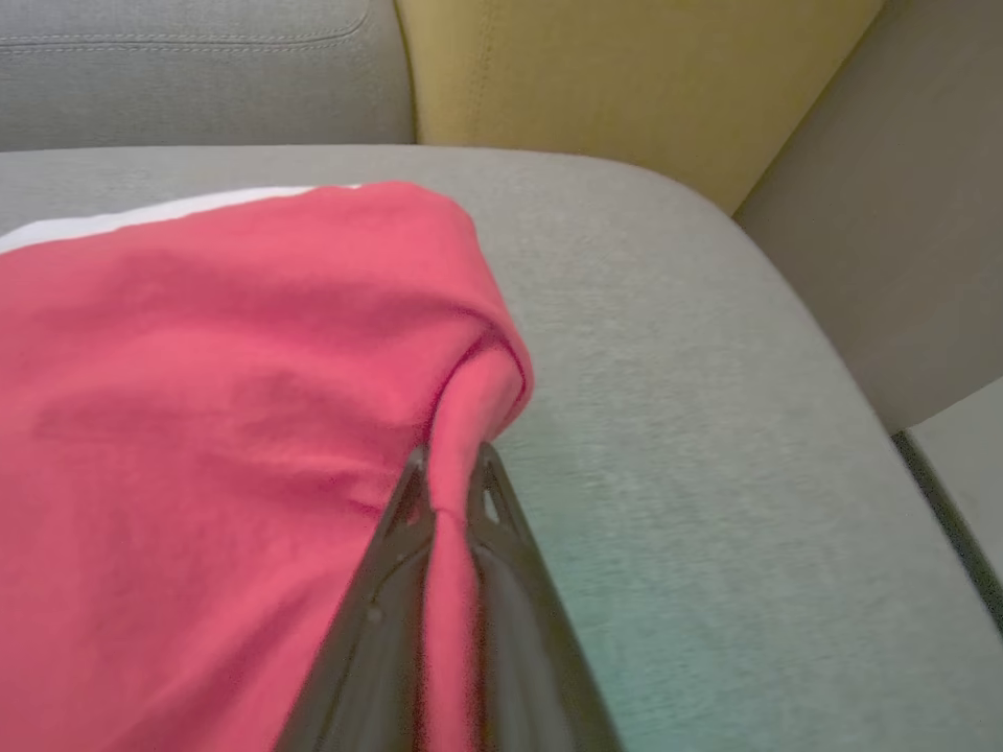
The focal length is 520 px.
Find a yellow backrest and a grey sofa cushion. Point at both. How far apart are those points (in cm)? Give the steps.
Yellow backrest: pixel (613, 72), depth: about 33.6 cm
Grey sofa cushion: pixel (695, 417), depth: about 18.7 cm
Gap in the image plane: about 23.0 cm
Depth gap = 33.6 - 18.7 = 14.9 cm
Straight-line distance = sqrt(gap in the image plane^2 + depth gap^2) = sqrt(23.0^2 + 14.9^2) = 27.4 cm
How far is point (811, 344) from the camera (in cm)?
23.1
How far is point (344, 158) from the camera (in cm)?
26.0
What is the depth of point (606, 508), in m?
0.16
